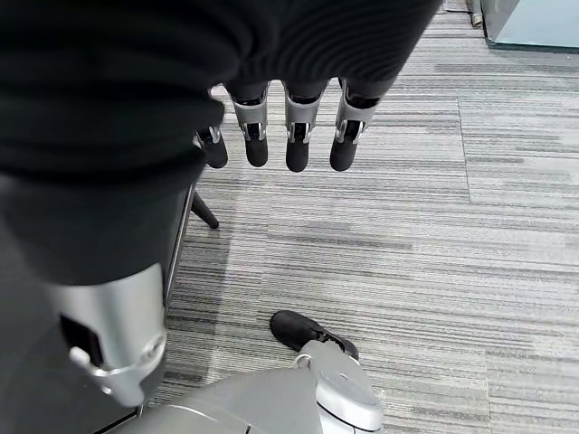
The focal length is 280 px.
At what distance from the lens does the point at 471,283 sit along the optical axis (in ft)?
1.904

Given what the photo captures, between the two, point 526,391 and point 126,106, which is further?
point 526,391

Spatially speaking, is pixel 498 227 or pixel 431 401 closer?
pixel 431 401

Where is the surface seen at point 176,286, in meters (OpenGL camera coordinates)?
(-0.230, -0.127, -0.657)

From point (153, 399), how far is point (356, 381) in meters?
0.466

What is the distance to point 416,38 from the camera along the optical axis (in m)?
0.076

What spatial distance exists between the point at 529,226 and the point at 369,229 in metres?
0.325

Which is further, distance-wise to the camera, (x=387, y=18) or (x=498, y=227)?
(x=498, y=227)

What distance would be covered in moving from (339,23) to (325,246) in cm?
59.0

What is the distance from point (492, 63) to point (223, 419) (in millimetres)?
991

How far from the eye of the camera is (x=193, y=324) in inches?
24.60

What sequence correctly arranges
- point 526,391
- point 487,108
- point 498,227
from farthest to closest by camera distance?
point 487,108 > point 498,227 > point 526,391

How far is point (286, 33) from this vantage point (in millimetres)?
66

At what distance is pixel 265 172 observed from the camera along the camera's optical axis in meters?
0.724

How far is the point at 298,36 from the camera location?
6.8 cm

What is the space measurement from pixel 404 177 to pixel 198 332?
584mm

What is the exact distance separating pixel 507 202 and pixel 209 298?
0.686 m

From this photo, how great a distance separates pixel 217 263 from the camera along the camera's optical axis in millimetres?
663

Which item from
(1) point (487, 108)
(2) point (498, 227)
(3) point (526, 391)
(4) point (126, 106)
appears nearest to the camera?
(4) point (126, 106)

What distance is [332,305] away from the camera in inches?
23.63

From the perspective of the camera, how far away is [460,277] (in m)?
0.587

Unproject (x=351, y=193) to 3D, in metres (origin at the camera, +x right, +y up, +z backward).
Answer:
(0.176, 0.090, -0.676)

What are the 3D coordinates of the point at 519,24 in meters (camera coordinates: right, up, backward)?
(0.595, 0.507, -0.691)
